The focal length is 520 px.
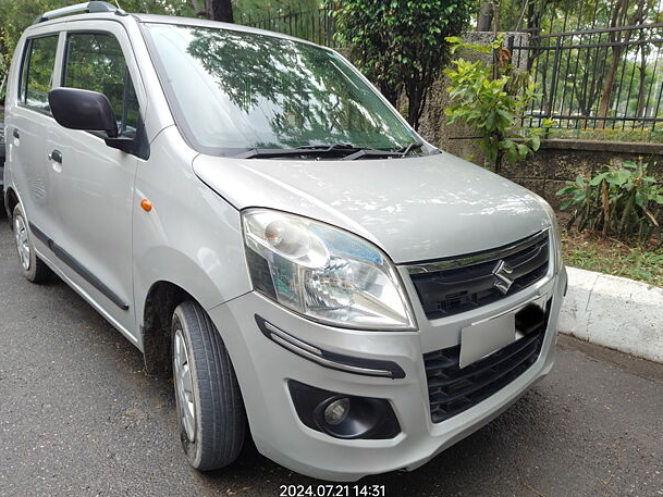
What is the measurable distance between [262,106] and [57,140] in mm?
1336

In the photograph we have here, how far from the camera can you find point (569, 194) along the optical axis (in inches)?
196

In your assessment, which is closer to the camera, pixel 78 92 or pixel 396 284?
pixel 396 284

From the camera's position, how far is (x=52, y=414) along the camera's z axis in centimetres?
236

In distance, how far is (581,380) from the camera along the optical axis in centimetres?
281

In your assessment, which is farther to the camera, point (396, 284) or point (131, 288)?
point (131, 288)

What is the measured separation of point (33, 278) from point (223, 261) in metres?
2.89

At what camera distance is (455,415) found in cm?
170

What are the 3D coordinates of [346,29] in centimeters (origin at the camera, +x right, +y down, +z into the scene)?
(15, -213, 504)

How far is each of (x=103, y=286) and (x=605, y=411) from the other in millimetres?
2509

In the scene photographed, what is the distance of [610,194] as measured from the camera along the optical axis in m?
3.91

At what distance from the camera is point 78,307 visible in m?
3.52

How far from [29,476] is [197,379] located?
0.83 meters

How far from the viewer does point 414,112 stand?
5210mm

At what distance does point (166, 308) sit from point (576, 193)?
3340 mm

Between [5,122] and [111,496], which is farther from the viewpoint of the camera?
[5,122]

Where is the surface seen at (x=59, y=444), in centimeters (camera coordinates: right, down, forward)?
(-114, 82, 217)

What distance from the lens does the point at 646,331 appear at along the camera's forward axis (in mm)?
2994

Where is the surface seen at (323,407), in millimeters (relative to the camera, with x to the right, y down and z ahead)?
(-23, 471, 1534)

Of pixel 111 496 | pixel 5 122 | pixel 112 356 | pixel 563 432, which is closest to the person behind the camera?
pixel 111 496

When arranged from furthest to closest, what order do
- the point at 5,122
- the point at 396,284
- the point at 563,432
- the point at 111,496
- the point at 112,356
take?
1. the point at 5,122
2. the point at 112,356
3. the point at 563,432
4. the point at 111,496
5. the point at 396,284

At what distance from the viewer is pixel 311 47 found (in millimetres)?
3045

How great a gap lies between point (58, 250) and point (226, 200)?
179 cm
